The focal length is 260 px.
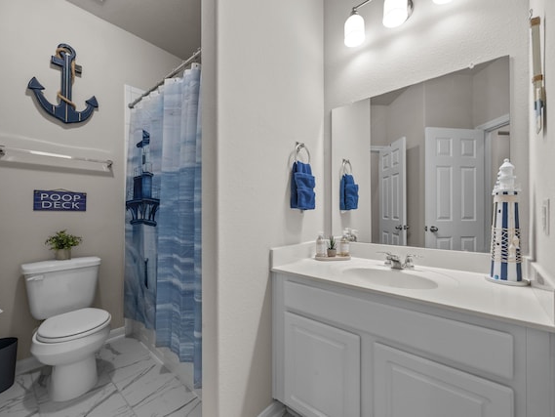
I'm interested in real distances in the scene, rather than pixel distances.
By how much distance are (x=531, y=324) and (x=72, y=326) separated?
2119mm

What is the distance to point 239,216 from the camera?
1.23m

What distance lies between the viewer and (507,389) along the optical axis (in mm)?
727

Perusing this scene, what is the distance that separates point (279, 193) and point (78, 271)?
5.23ft

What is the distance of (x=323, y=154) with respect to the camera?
71.7 inches

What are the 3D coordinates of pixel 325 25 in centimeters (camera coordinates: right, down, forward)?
(34, -128, 181)

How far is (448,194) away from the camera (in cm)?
132

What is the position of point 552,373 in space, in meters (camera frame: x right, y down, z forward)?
(0.73, 0.44, 0.67)

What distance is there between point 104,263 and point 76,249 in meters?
0.24

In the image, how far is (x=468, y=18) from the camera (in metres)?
1.25

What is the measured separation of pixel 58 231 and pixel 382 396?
7.58 feet

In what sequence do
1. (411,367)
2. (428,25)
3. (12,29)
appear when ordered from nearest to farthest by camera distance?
1. (411,367)
2. (428,25)
3. (12,29)

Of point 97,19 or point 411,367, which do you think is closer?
point 411,367

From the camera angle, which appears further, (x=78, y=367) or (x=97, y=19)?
(x=97, y=19)

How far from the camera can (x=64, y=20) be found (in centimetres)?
198

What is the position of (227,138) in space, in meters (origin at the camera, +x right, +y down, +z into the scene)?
(-0.22, -0.32, 1.18)

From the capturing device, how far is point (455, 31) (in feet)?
4.24

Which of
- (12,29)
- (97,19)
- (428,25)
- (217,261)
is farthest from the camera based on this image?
(97,19)

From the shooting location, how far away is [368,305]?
101 cm

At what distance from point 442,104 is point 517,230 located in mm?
714

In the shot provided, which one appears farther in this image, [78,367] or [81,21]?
[81,21]

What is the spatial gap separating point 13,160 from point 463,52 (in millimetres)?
2793

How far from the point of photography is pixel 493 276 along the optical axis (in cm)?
108
